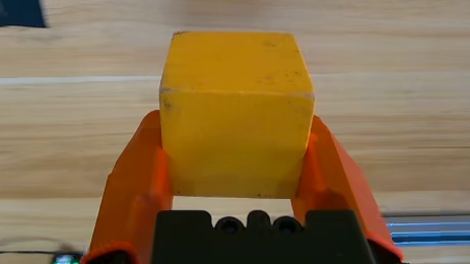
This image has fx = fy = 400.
The real width of the small matte yellow cube at <237, 97> is roughly 4 centimetres.
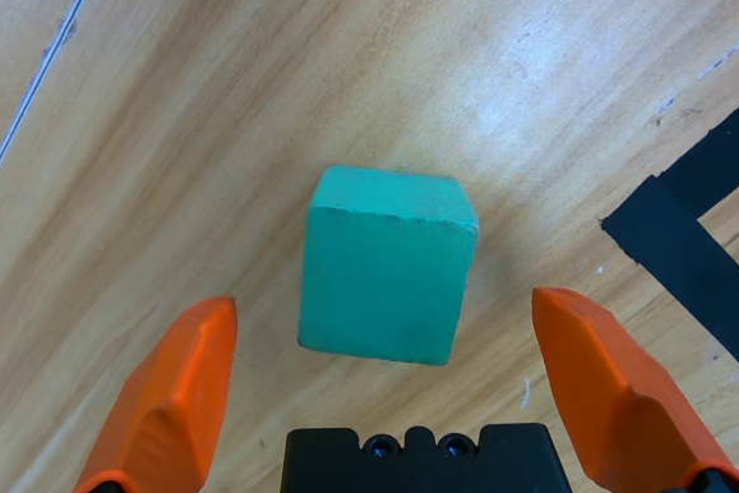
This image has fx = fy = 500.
The real width of the teal-green cube at <391, 238> is roughly 4 centimetres.
